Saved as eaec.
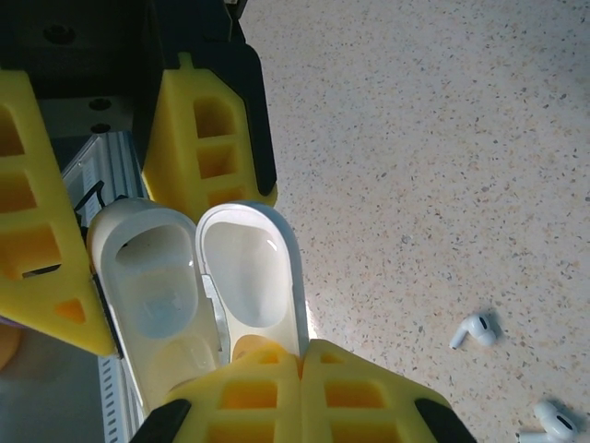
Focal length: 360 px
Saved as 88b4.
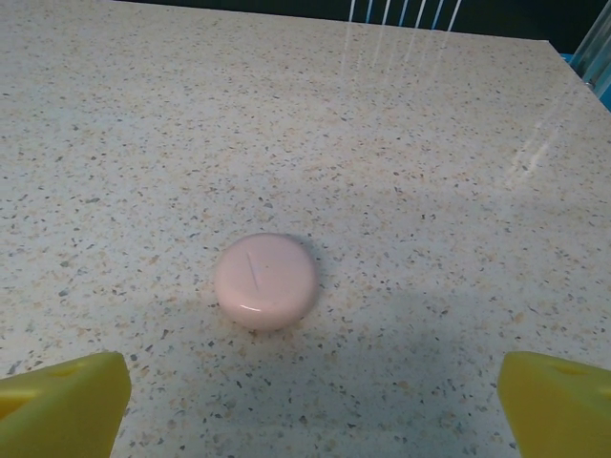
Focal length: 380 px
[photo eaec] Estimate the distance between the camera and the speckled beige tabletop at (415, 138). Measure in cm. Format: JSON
{"result_cm": 31.9}
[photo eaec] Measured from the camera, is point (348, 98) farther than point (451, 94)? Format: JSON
{"result": true}
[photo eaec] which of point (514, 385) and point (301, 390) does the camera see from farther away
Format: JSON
{"result": "point (514, 385)"}
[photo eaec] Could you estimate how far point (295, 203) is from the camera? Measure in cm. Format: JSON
{"result_cm": 37.7}
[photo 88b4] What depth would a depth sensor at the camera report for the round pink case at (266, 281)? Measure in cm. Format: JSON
{"result_cm": 16.8}
